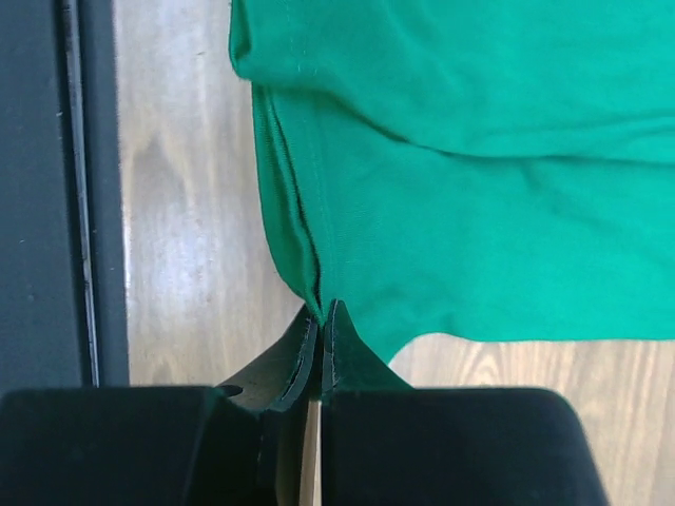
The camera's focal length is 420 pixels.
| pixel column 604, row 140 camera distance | 7.9 in |
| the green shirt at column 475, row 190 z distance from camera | 8.0 in |
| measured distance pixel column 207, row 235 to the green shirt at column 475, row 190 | 5.1 in |
